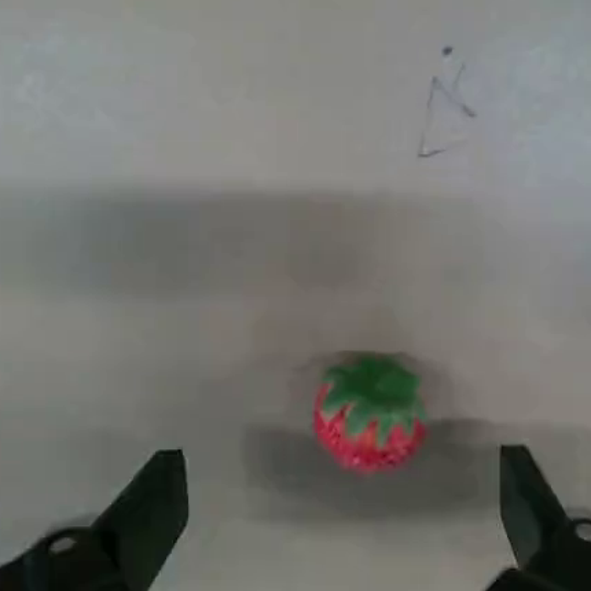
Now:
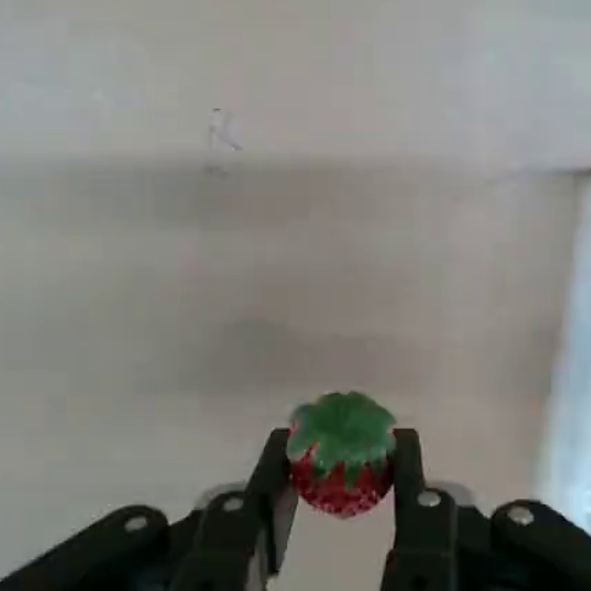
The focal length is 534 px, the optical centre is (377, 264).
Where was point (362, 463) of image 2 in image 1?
moved
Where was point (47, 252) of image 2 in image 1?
[143, 279]
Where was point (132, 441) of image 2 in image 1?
out of view
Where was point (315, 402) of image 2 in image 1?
moved
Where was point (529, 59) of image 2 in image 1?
out of view
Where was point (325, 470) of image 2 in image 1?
moved
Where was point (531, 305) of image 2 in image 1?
out of view
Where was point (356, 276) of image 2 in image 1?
out of view
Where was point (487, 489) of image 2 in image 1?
out of view
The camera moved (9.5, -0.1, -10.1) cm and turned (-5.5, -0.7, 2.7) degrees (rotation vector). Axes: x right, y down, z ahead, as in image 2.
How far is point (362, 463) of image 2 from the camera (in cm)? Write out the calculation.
In image 1: it moved, so can't triangulate
Estimated depth ≈ 13.5 cm
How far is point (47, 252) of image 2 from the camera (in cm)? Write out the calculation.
In image 1: (143, 279)
Lens distortion: small
With the camera's turn undone = (143, 279) rotated by (5.5, 0.7, -2.7) degrees = (150, 239)
Disparity in x = 150 - 47 = 103 px
Pixels from centre = 150 - 377 = -227 px
Depth = (focal length × move right - pixels from centre × move ahead) / disparity = (534 × 9.5 - (-227) × (-10.1)) / 103 = (5073 - 2292.7) / 103 = 2780.3 / 103 = 27.0 cm
